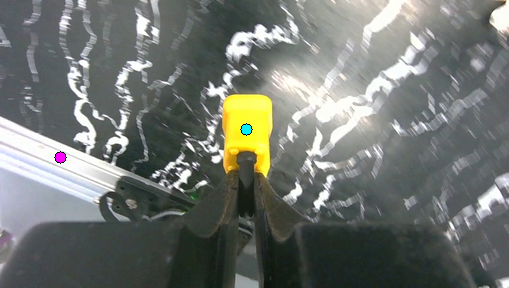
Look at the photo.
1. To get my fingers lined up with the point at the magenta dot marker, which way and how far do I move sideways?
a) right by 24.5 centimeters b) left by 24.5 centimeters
b)
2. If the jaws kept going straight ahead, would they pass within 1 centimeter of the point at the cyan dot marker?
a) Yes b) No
b)
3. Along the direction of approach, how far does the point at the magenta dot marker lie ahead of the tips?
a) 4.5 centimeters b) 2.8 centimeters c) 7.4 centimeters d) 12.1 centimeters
d)
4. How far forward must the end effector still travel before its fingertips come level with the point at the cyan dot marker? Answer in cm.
1.2 centimeters.
